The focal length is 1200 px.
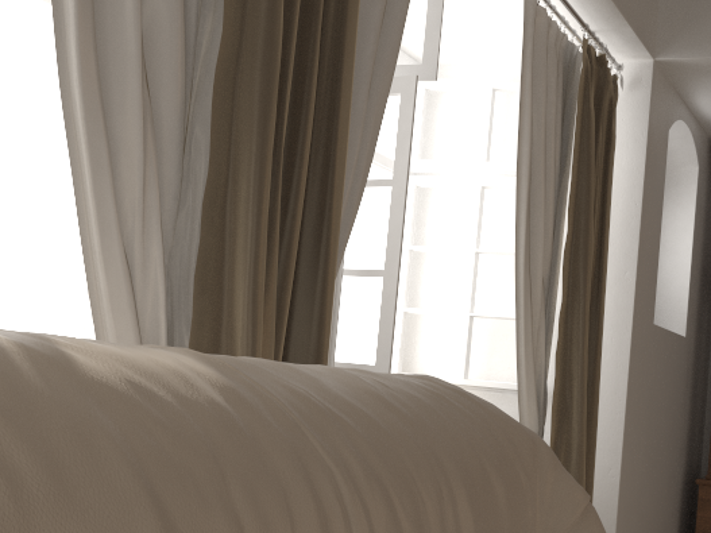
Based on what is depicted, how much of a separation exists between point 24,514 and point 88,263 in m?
1.31

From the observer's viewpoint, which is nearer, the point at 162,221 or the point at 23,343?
the point at 23,343

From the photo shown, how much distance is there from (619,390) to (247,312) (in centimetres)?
299

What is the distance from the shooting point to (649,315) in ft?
16.8

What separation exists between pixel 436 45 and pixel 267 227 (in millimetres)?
1570

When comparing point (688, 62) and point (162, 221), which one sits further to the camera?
point (688, 62)

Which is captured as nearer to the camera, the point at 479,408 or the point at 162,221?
the point at 479,408

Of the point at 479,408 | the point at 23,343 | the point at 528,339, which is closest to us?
the point at 23,343

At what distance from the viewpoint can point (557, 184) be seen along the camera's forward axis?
4359 mm

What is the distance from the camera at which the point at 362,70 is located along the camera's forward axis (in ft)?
9.26

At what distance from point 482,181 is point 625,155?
0.60 meters

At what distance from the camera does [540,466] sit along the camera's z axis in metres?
1.77

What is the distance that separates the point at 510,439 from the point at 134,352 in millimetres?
791

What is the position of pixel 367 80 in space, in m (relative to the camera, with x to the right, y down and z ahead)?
(0.03, -0.44, 2.83)

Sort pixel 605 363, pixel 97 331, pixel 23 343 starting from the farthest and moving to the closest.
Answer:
pixel 605 363 → pixel 97 331 → pixel 23 343

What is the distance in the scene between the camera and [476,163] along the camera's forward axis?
513cm

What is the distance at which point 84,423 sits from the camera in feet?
2.83

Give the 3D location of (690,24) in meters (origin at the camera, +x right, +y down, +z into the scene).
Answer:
(1.36, -0.98, 4.90)

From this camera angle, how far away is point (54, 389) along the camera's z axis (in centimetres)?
88

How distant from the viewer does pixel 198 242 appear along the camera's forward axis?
7.54 ft

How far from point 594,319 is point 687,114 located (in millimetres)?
1516

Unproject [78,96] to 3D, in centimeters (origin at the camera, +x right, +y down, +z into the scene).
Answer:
(-44, -27, 193)

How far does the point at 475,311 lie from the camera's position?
202 inches
